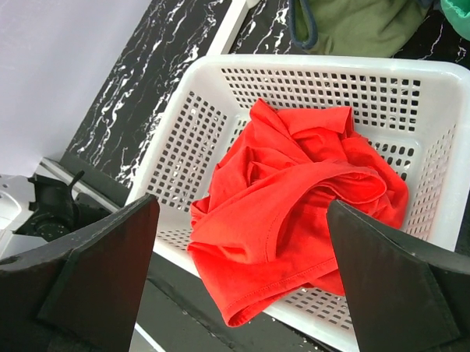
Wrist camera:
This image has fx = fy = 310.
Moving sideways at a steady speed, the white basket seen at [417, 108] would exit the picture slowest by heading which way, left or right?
left

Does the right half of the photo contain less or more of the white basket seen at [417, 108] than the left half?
more

